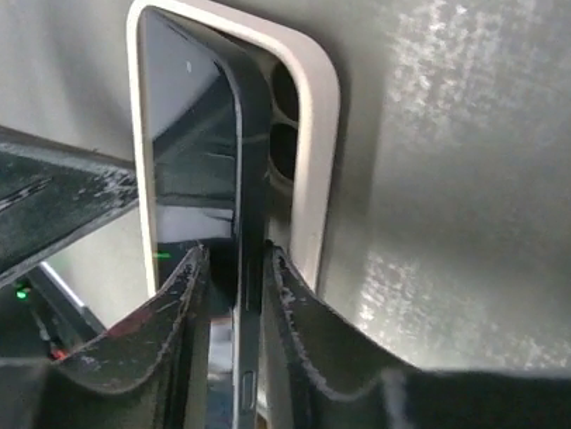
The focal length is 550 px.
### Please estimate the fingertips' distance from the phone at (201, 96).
roughly 1.7 inches

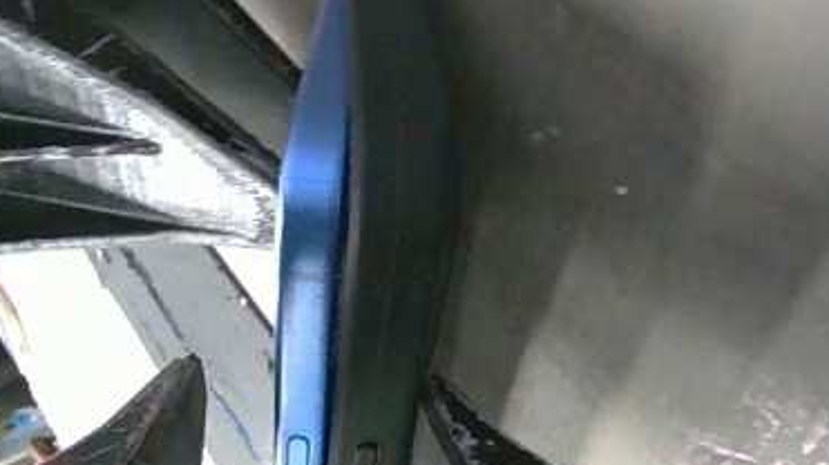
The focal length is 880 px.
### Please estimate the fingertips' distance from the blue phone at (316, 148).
roughly 2.0 inches

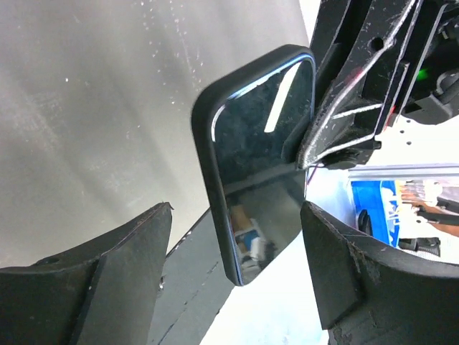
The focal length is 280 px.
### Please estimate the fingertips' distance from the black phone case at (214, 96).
roughly 2.7 inches

